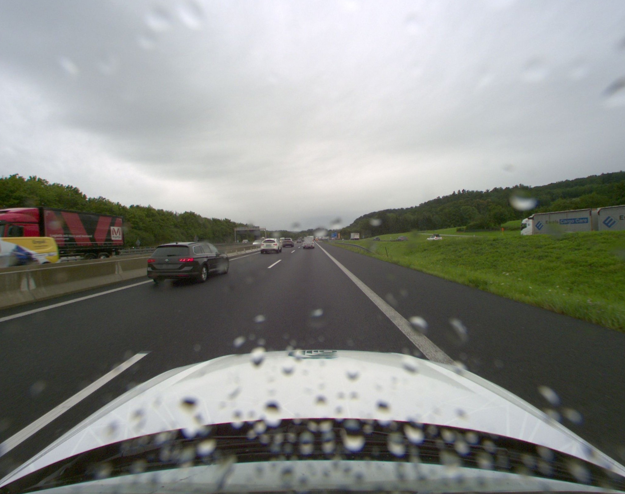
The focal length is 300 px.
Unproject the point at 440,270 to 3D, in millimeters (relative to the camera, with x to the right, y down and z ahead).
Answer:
(5294, 968, 12488)

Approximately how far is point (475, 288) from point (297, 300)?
529 cm

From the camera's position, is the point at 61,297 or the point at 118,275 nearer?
the point at 61,297

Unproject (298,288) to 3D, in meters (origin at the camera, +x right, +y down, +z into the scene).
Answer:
(-0.45, 1.25, 9.12)

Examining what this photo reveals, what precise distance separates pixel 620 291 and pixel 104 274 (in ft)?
51.4

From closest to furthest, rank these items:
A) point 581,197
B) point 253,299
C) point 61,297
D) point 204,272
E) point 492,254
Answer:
point 253,299, point 61,297, point 204,272, point 492,254, point 581,197

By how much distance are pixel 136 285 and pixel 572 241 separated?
19.1 m

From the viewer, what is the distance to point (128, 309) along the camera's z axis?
6644 mm

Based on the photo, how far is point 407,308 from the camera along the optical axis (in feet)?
21.2

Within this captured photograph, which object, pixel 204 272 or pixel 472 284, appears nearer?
pixel 472 284

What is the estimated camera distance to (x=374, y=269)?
46.9ft

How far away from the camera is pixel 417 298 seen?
7.49m

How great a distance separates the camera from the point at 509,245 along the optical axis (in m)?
17.1

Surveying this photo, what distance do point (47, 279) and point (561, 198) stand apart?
97191 millimetres

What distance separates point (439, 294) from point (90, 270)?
10768mm

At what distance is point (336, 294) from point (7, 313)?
24.5 feet

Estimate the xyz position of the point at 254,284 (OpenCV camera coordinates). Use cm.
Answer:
(-198, 124, 1008)

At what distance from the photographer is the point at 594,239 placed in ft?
44.7

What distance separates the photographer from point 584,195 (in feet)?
234

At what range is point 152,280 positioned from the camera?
9.15 metres

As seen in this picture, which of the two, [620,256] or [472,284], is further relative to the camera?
[620,256]

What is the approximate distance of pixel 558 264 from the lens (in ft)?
38.1

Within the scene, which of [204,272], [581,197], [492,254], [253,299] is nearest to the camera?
[253,299]
